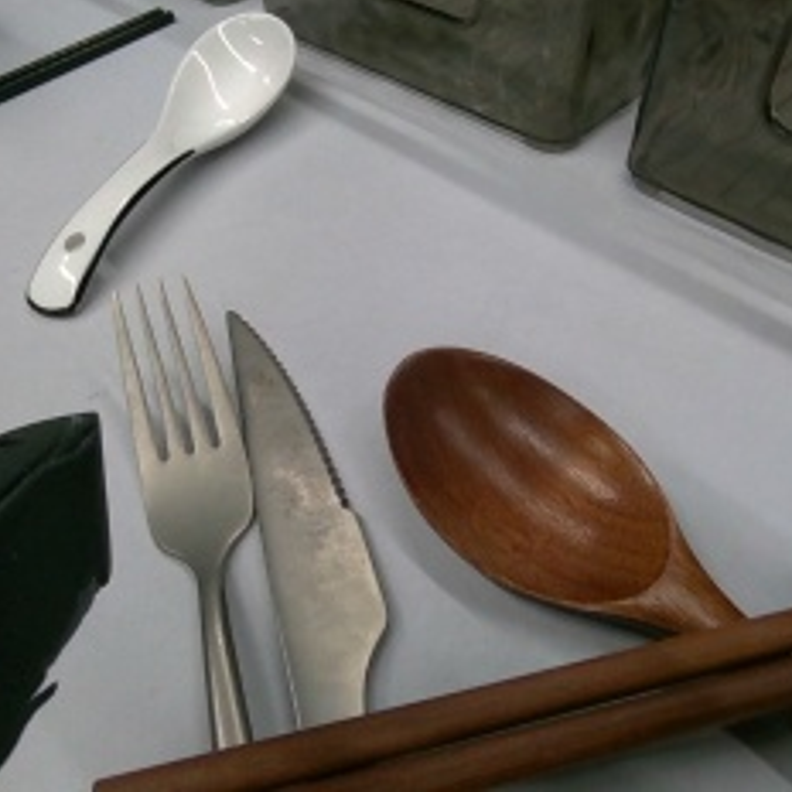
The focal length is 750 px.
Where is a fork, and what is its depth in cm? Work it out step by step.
Position in the image: (196, 493)
Edges: (147, 523), (251, 505)
Apparent size = √((251 − 147)² + (523 − 505)²) = 106 px
True size ≈ 2.2 cm
Depth = focal length × true size / apparent size = 750 × 2.2 / 106 = 15.6 cm
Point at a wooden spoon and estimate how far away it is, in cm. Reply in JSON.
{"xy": [534, 489], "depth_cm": 14.5}
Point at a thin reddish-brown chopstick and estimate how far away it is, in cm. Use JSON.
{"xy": [312, 752], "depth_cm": 11.1}
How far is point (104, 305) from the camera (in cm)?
20.3
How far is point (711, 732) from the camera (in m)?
0.124
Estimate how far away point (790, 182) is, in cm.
18.4
